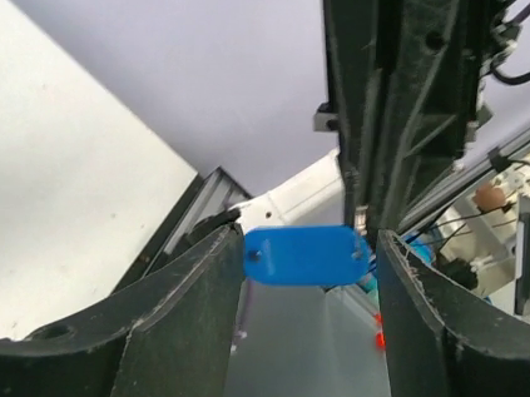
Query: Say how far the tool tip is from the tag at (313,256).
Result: about 2.1 cm
